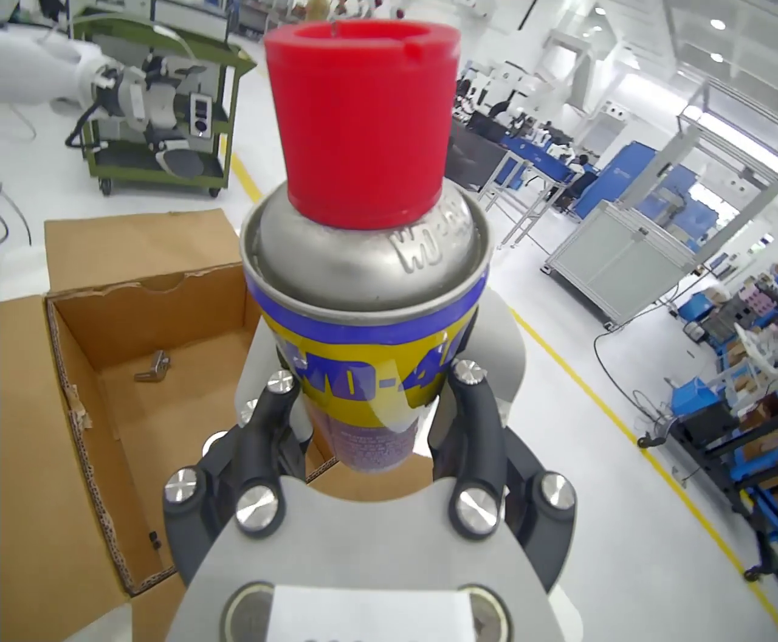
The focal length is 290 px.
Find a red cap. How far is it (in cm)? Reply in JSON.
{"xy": [363, 94], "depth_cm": 4.6}
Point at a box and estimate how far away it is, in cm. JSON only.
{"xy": [93, 442], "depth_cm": 25.9}
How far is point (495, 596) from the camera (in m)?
0.047
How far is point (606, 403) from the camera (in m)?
1.837
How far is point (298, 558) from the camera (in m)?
0.052
